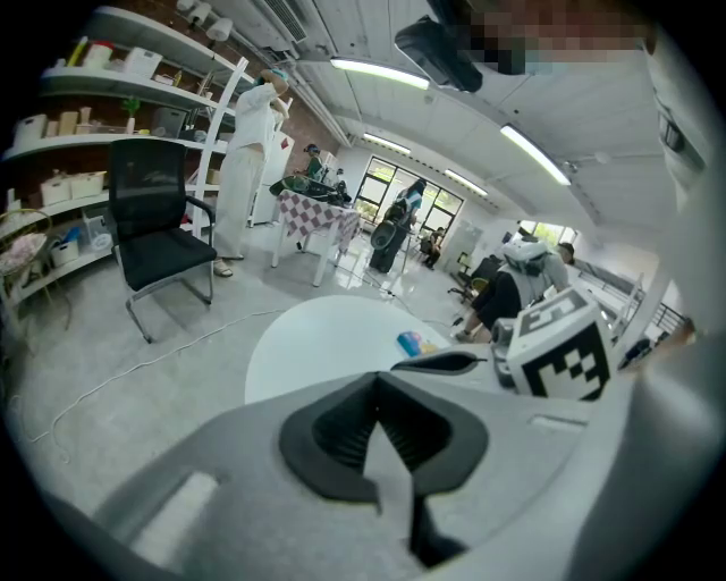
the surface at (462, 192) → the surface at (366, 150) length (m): 3.0
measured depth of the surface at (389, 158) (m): 4.2
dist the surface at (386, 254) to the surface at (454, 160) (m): 2.7
